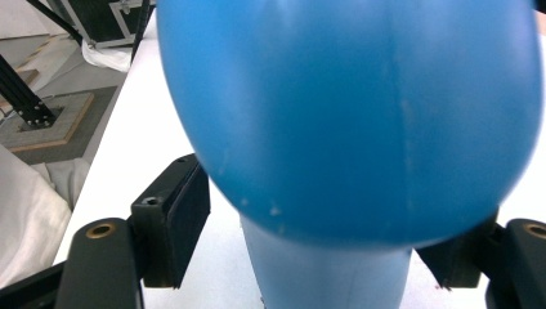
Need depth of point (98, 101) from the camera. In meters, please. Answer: approx. 1.549 m
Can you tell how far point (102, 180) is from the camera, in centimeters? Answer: approx. 23.7 cm
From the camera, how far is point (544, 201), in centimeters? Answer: approx. 18.1 cm
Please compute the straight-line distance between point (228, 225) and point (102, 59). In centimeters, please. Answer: approx. 204.6 cm
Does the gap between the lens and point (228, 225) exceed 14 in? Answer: no
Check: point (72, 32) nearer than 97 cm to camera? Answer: no
